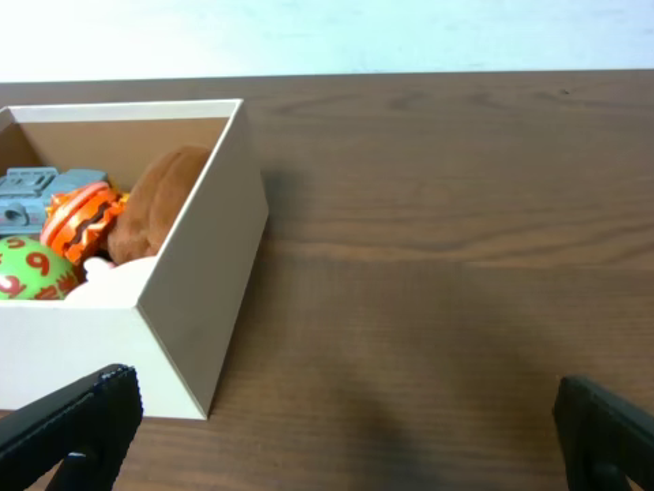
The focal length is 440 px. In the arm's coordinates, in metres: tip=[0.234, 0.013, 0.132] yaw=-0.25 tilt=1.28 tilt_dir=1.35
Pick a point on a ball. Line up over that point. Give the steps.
Ball: pixel (15, 272)
Going straight down, the gripper lands: below the image
Offset right in the image: about -0.209 m
Offset up in the image: about 0.138 m
Image right, in the arm's axes = (cos(yaw), sin(yaw)) = (cos(-0.25), sin(-0.25)) = (0.969, -0.247)
Image up, in the arm's axes = (-sin(yaw), cos(yaw)) = (0.247, 0.969)
Move = offset right * image right + offset up * image up = -0.209 * (0.969, -0.247) + 0.138 * (0.247, 0.969) = (-0.168, 0.185) m
Goal = tip + move = (0.234, 0.013) + (-0.168, 0.185) = (0.066, 0.198) m
Distance to move = sqrt((-0.168)^2 + 0.185^2) = 0.250 m
Lined up already (within 0.02 m)? 0.250 >= 0.02, so no
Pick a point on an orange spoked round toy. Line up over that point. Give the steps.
Orange spoked round toy: pixel (85, 210)
Going straight down, the gripper lands: below the image
Offset right in the image: about -0.166 m
Offset up in the image: about 0.167 m
Image right, in the arm's axes = (cos(yaw), sin(yaw)) = (cos(-0.25), sin(-0.25)) = (0.969, -0.247)
Image up, in the arm's axes = (-sin(yaw), cos(yaw)) = (0.247, 0.969)
Move = offset right * image right + offset up * image up = -0.166 * (0.969, -0.247) + 0.167 * (0.247, 0.969) = (-0.120, 0.203) m
Goal = tip + move = (0.234, 0.013) + (-0.120, 0.203) = (0.114, 0.216) m
Distance to move = sqrt((-0.120)^2 + 0.203^2) = 0.236 m
Lined up already (within 0.02 m)? 0.236 >= 0.02, so no
